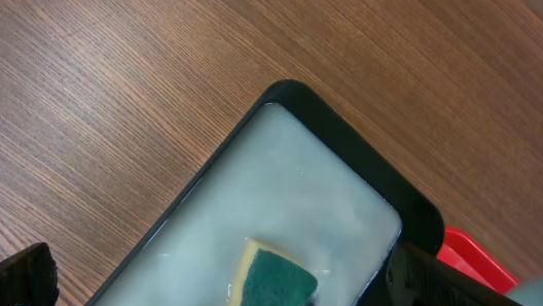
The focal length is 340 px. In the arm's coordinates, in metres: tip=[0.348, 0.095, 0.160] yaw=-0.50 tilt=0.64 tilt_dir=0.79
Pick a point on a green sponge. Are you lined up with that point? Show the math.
Green sponge: pixel (274, 286)
Spot straight below the gripper: (176, 218)
Gap right in the picture ≈ 0.069 m
Gap up in the picture ≈ -0.045 m
Picture right, in the arm's axes = (cos(yaw), sin(yaw)) = (cos(-0.50), sin(-0.50)) = (0.878, -0.479)
Picture up, in the arm's axes = (-sin(yaw), cos(yaw)) = (0.479, 0.878)
Move = gap right * picture right + gap up * picture up = 0.069 * (0.878, -0.479) + (-0.045) * (0.479, 0.878) = (0.039, -0.073) m
Target = tip + move = (0.348, 0.095) + (0.039, -0.073) = (0.387, 0.022) m
Distance to move = sqrt(0.039^2 + (-0.073)^2) = 0.083 m
Lined up (within 0.02 m)? 0.083 >= 0.02, so no
